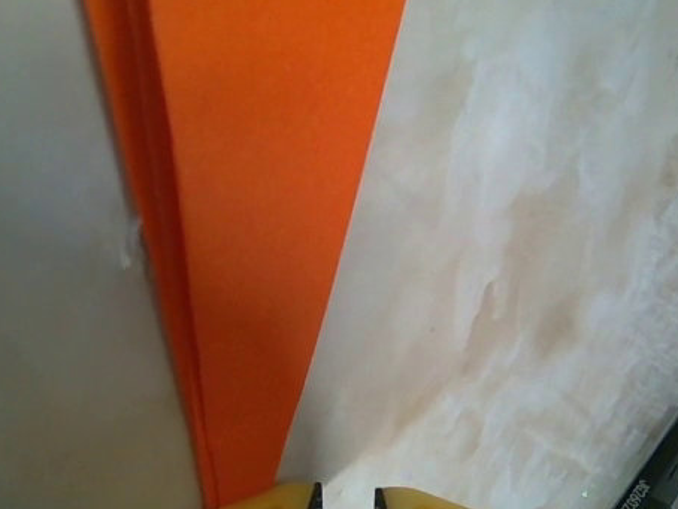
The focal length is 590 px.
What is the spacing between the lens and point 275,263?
73 millimetres

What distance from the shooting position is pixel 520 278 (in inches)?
5.04

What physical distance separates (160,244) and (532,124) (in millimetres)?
78

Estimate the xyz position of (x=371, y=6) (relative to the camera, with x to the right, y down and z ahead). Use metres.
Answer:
(0.004, -0.030, 0.073)

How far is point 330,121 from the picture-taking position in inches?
2.88

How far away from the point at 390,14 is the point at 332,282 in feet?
0.12

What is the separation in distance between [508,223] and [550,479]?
114 mm

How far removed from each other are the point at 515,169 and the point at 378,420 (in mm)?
54

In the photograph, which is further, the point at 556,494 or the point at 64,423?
the point at 556,494

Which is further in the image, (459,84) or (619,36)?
(619,36)

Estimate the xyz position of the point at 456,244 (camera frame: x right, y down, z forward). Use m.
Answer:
(0.021, -0.002, 0.105)

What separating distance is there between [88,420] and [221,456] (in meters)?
0.02

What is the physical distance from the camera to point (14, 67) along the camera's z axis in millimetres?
49

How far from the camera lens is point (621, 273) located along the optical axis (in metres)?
0.18

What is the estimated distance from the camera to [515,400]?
5.76 inches

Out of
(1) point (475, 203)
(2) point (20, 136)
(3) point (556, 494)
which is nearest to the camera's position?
(2) point (20, 136)

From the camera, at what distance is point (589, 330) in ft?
0.56

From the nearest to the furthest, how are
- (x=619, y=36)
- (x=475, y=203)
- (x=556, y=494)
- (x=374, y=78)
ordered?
(x=374, y=78), (x=475, y=203), (x=619, y=36), (x=556, y=494)

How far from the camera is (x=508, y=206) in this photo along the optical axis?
0.12 metres

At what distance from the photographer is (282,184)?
7.0cm

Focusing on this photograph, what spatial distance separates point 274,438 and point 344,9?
0.06m

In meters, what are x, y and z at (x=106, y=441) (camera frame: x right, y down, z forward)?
(-0.026, 0.021, 0.064)

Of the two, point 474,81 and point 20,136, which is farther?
point 474,81
